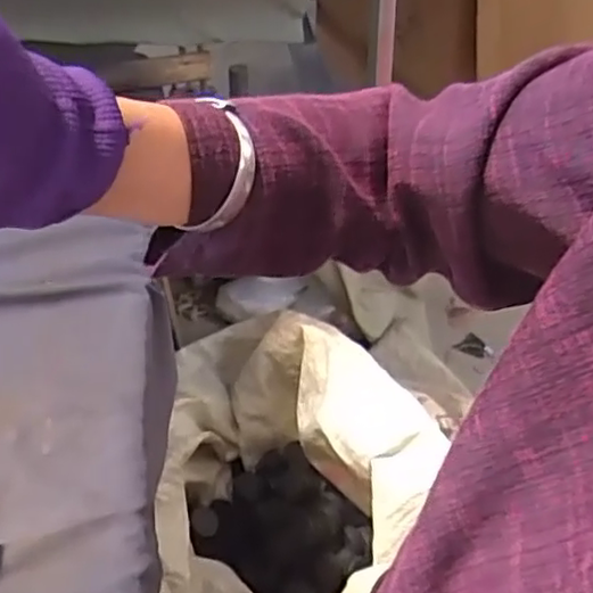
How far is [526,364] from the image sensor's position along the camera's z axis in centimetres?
27.9

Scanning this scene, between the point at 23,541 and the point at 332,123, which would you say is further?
the point at 23,541

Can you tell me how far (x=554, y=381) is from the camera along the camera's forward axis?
0.906 feet

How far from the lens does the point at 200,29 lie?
0.766 metres

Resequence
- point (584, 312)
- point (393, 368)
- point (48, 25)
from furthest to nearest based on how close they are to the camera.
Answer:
point (393, 368), point (48, 25), point (584, 312)

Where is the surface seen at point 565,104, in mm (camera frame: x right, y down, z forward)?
(106, -77, 295)

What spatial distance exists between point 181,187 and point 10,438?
23.2 cm

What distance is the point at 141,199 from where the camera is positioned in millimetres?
286

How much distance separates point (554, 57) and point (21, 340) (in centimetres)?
36.7

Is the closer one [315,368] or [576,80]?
[576,80]

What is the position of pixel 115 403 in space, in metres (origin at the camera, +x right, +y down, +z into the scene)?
(-0.114, 0.067, 0.448)

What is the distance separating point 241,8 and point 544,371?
0.601 m

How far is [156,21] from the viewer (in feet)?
2.382

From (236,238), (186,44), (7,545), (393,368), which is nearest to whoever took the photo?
(236,238)

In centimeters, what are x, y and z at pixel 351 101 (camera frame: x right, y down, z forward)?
(2.7, -9.7, 35.6)

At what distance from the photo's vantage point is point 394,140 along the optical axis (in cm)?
34.1

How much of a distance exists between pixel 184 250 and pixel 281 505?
21.37 inches

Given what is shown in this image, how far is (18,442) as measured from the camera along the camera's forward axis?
43.1cm

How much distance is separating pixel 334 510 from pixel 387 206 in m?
0.538

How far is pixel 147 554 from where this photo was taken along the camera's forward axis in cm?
39.8

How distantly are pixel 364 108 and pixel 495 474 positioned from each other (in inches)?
6.99

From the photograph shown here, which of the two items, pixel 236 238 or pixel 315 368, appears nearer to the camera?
pixel 236 238

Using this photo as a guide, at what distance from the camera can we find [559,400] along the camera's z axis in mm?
277
